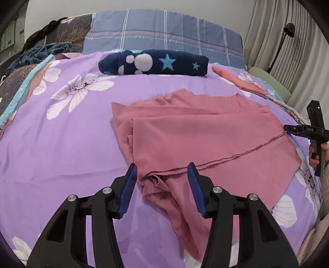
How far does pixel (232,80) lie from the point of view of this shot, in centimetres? The z-distance from the camera to pixel (232,80) is 41.9 centimetres.
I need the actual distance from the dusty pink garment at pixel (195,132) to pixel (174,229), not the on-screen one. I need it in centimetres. The dusty pink garment at pixel (195,132) and pixel (174,229) are 13.2 centimetres apart.
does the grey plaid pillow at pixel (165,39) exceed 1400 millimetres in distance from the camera No.
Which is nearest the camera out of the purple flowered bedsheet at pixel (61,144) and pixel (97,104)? Between pixel (97,104) and the purple flowered bedsheet at pixel (61,144), the nearer to the camera turns out to be the purple flowered bedsheet at pixel (61,144).
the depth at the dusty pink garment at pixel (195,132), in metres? The dusty pink garment at pixel (195,132) appears at a camera distance of 0.180 metres.
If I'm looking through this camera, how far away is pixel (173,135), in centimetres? Measured from the camera, pixel (173,135) is 16.7 centimetres away.
